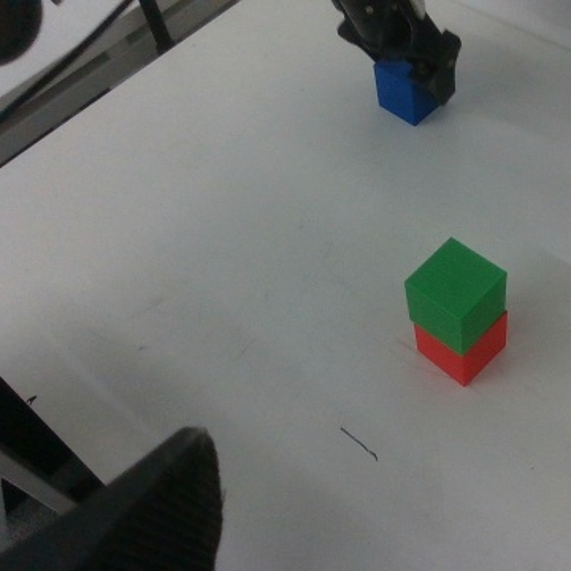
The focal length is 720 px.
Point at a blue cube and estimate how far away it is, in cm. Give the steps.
Location: (405, 91)
Edge pixels: (379, 60), (420, 121)
Apparent span = sqrt((420 - 379)^2 + (121 - 60)^2) = 73 px
Actual span ≈ 6.9 cm
Depth = focal length * actual span / apparent span = 720 * 6.9 / 73 = 68.1 cm
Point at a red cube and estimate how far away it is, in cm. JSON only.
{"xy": [463, 349], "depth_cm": 49.7}
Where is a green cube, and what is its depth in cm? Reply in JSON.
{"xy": [456, 286], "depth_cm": 47.4}
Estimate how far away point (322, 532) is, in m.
0.487
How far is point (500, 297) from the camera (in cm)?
49.3
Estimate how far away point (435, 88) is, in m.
0.682
